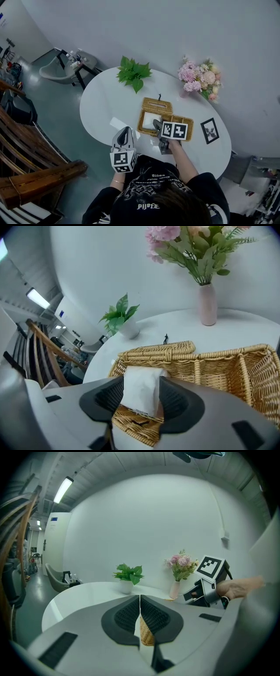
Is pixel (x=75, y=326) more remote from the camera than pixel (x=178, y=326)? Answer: yes
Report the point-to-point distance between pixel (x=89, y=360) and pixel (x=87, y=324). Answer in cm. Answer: around 134.9 cm
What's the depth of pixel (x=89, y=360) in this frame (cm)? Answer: around 251.2 cm
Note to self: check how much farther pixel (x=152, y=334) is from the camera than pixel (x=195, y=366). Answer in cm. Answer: around 24.2 cm
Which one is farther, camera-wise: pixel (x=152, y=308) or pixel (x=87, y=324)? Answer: pixel (x=87, y=324)
